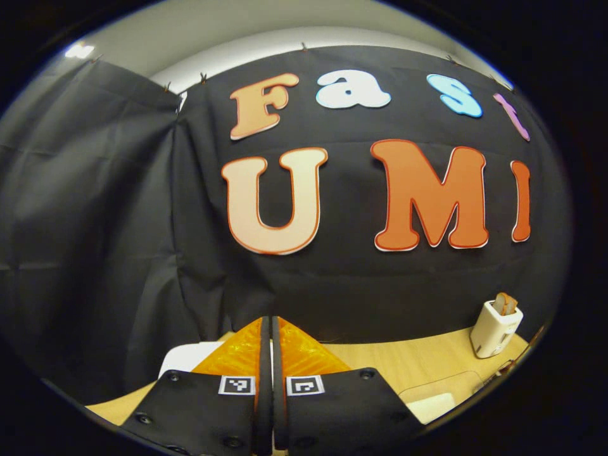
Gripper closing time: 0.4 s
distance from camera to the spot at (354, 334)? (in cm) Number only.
58

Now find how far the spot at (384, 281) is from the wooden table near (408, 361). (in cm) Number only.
34

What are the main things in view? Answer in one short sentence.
In view are a gripper with orange fingers and two printed markers, a wooden table, a white toaster-like object, and a dark curtain with colourful letters.

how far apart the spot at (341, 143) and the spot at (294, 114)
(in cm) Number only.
20

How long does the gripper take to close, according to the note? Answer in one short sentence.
The gripper takes 0.4 s to close.

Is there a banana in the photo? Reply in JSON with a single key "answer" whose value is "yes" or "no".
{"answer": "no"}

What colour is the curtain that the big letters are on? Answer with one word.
Black

